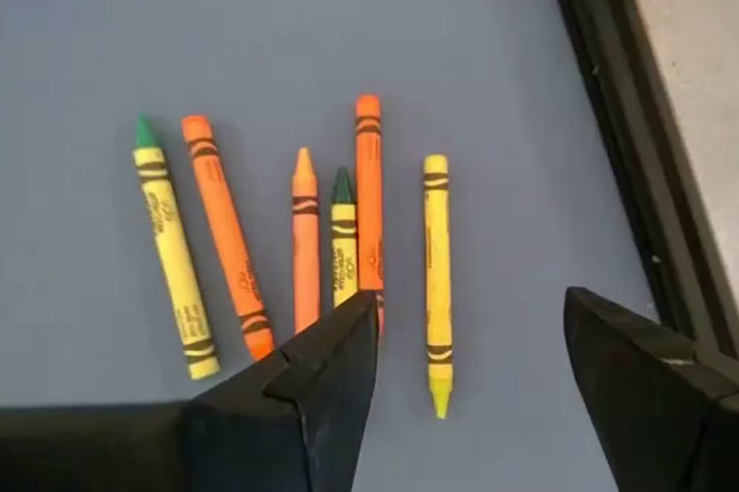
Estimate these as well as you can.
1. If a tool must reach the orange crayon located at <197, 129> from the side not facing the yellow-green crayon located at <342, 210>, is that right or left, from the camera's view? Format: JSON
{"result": "left"}
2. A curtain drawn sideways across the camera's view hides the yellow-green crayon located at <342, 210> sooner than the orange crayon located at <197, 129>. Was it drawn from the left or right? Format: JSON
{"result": "right"}
